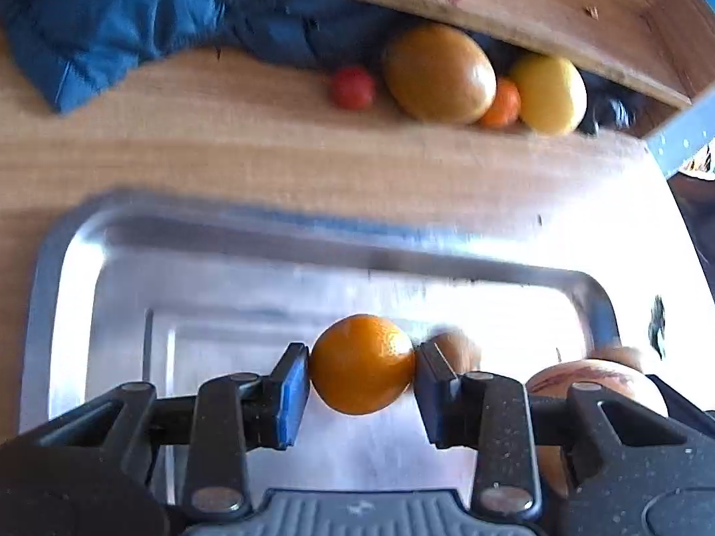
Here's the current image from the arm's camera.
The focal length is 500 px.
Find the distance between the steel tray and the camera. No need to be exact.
6 inches.
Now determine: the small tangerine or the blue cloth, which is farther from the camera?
The small tangerine.
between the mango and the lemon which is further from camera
The lemon.
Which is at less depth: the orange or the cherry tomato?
The orange.
